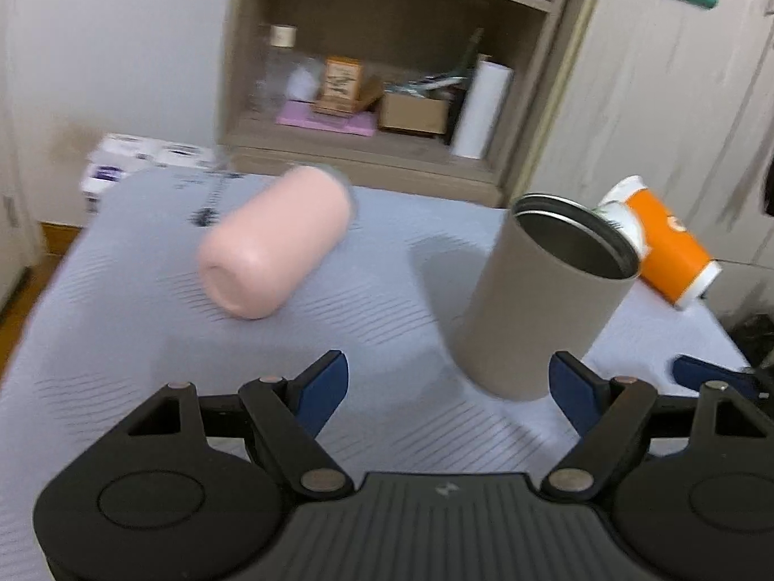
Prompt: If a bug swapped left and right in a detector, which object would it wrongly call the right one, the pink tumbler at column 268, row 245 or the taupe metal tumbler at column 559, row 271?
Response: The pink tumbler.

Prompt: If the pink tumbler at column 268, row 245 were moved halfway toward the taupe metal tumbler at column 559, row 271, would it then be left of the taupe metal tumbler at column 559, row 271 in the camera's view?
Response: Yes.

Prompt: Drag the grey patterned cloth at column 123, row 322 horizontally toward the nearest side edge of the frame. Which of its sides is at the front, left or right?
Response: Left.

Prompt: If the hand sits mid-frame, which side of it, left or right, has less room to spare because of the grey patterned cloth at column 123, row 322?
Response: Left.

